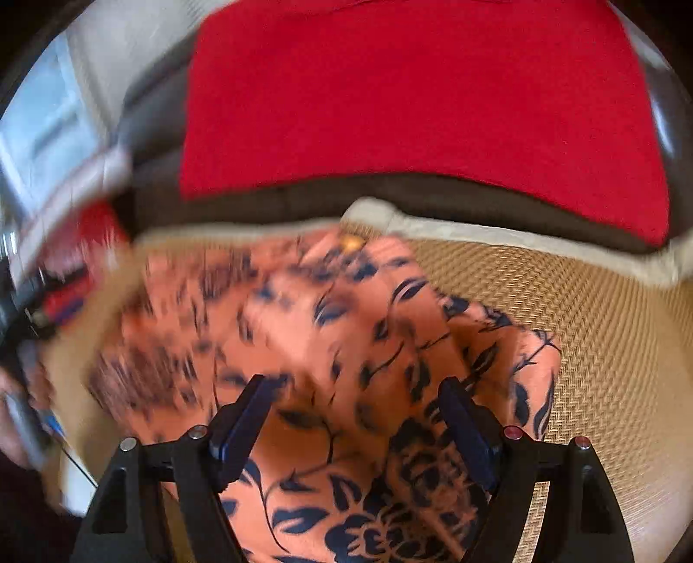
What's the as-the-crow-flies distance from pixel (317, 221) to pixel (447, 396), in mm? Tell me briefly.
Straight-line distance, pixel (317, 221) to pixel (447, 396): 360 mm.
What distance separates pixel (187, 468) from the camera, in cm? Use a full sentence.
Measured from the camera, pixel (187, 468) is 5.4 cm away.
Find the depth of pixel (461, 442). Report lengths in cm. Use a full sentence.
From the viewpoint of this photo, pixel (461, 442) is 8.2 cm away.
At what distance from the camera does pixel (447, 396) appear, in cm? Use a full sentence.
Along the camera's viewing axis, pixel (447, 396) is 10.0 cm out.
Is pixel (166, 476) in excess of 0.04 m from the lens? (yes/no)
yes
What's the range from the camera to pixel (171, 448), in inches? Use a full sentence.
Along the camera's viewing axis, pixel (171, 448) is 2.5 in out.
